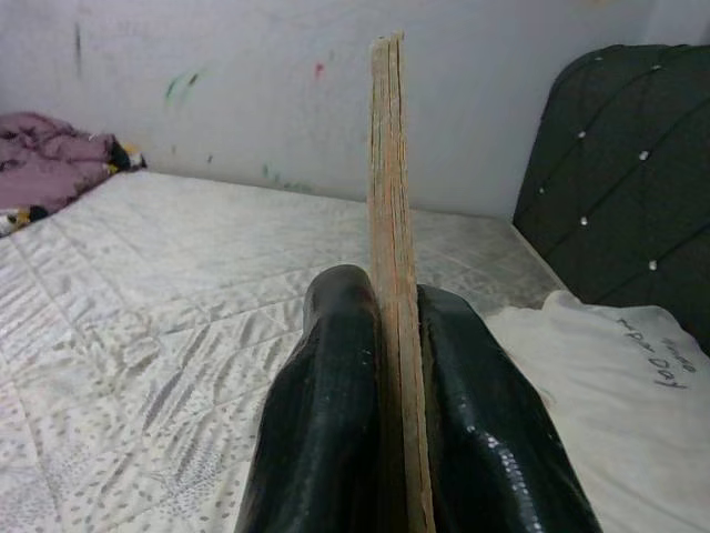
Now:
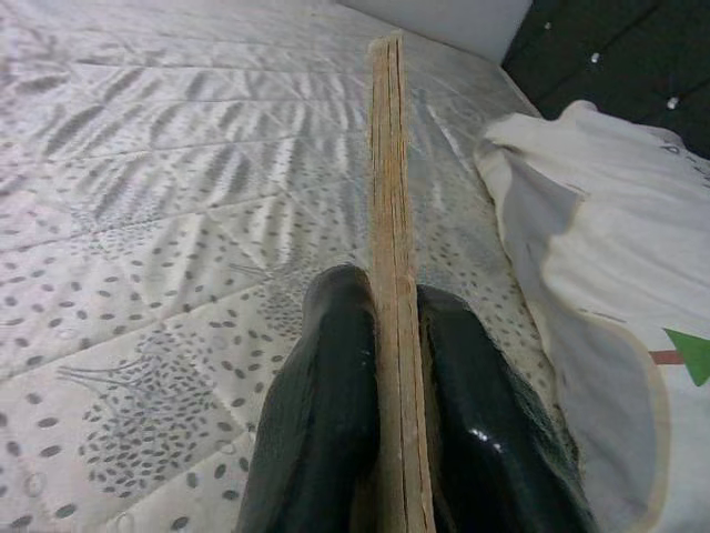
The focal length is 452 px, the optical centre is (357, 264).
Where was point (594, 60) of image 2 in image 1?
[583, 223]
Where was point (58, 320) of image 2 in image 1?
out of view
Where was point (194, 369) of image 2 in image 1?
out of view
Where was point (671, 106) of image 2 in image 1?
[652, 267]
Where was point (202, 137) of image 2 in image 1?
[253, 383]
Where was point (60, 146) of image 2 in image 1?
[155, 420]
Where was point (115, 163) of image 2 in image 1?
[192, 426]
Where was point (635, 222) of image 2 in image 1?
[592, 432]
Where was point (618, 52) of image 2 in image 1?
[600, 218]
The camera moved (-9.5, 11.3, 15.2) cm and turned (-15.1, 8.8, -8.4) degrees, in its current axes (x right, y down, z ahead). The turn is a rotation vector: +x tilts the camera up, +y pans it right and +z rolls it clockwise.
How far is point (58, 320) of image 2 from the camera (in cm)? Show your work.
Same point in image 1: out of view, so can't triangulate
Estimated depth ≈ 29.3 cm
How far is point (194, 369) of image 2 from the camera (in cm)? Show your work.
Same point in image 1: out of view, so can't triangulate
Estimated depth ≈ 30.1 cm
